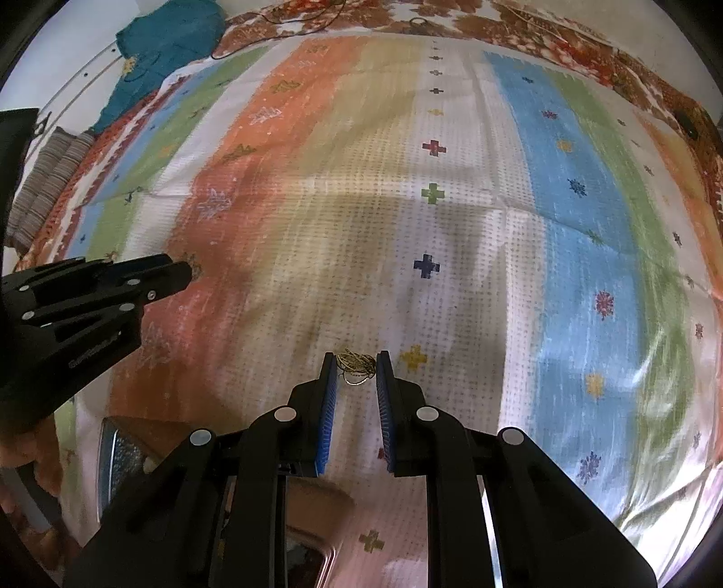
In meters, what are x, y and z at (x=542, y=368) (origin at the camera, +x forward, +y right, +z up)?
(0.141, 0.112, -0.045)

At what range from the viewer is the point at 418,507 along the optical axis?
0.119m

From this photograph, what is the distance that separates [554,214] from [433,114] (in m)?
0.147

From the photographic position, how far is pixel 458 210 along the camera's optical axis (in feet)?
0.589

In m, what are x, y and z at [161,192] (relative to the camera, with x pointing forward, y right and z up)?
(0.232, -0.219, 0.114)

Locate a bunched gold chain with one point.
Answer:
(356, 364)

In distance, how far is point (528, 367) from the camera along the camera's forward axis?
0.142m

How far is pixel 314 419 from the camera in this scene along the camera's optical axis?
0.076m

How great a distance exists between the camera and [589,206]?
0.174 meters

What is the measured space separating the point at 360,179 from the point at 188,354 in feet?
0.600

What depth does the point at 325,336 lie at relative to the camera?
0.166 metres

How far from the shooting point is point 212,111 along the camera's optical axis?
28.0 cm

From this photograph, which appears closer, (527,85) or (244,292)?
(244,292)

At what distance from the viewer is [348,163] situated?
20.8 cm

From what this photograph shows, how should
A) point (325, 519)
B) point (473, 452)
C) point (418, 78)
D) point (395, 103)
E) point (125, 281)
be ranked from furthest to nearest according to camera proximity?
point (418, 78)
point (395, 103)
point (325, 519)
point (125, 281)
point (473, 452)

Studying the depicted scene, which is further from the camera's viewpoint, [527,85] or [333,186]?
[527,85]

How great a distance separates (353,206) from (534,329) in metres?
0.149

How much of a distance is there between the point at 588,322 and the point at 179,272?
0.878 feet
